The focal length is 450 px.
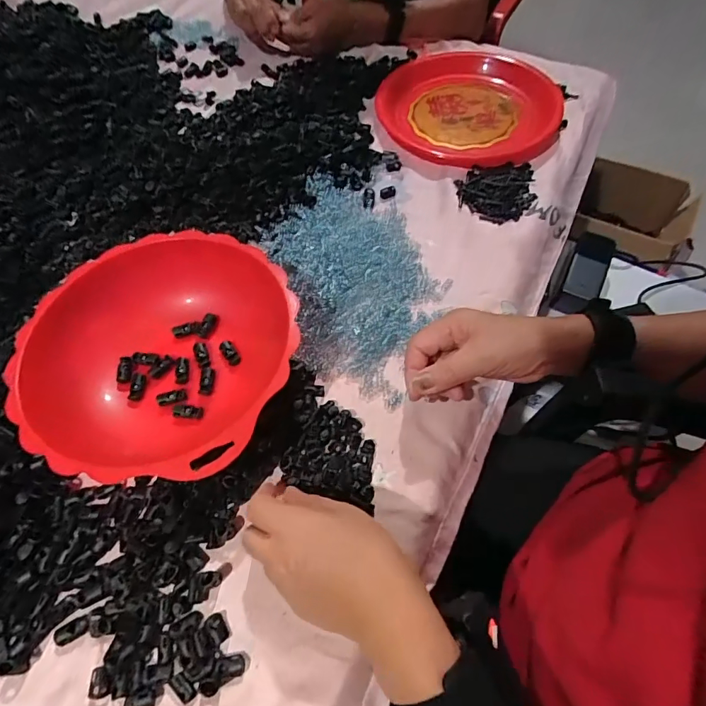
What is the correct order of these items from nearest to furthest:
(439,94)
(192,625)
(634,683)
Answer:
(634,683) < (192,625) < (439,94)

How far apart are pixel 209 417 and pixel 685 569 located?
0.386 m

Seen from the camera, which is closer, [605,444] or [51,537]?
[51,537]

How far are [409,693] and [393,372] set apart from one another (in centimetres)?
26.3

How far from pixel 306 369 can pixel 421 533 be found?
18.6 cm

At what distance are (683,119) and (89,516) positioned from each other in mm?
1938

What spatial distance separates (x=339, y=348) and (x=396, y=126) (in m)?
0.356

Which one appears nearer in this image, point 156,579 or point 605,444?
point 156,579

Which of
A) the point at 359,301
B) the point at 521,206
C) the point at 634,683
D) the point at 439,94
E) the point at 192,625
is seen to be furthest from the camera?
the point at 439,94

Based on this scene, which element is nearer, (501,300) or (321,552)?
(321,552)

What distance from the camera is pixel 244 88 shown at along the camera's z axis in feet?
2.340

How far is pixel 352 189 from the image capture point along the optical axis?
589mm

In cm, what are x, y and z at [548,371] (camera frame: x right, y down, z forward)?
(16.6, 1.5, 37.8)

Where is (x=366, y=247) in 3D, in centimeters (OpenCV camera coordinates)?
(1.6, -12.4, 52.3)

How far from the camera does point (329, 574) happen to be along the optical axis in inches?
11.46

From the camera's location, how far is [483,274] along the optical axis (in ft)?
1.664

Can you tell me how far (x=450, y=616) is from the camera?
12.12 inches

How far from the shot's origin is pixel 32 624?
34.1cm

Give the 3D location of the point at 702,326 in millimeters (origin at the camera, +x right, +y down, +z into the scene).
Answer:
(293, -22, 374)

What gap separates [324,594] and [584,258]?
2.007 feet

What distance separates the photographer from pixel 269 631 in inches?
13.25

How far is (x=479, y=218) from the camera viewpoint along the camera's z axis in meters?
0.553

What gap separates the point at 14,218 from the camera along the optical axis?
0.539m
